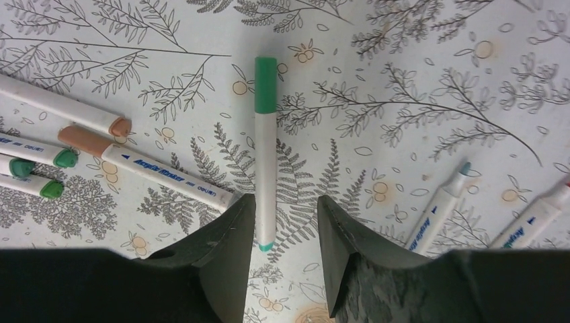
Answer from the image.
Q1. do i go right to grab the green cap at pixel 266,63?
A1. No.

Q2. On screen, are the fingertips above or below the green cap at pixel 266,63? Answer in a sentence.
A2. The fingertips appear below the green cap at pixel 266,63 in the image.

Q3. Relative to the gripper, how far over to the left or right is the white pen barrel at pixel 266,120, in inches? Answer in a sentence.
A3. With respect to the gripper tips, the lateral displacement of the white pen barrel at pixel 266,120 is 0.5 inches left.

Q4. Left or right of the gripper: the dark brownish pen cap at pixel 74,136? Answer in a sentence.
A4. In this image, the dark brownish pen cap at pixel 74,136 sits on the gripper's left.

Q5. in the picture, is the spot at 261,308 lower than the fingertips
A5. Yes.

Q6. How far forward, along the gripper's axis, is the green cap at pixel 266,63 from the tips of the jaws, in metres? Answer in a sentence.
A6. The approach-axis offset between the TCP and the green cap at pixel 266,63 is 0.062 metres.

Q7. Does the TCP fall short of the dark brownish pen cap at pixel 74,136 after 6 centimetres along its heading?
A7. No.

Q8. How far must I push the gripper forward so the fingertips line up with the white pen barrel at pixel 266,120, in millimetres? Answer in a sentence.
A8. The axial distance from the jaws to the white pen barrel at pixel 266,120 is 47 millimetres.

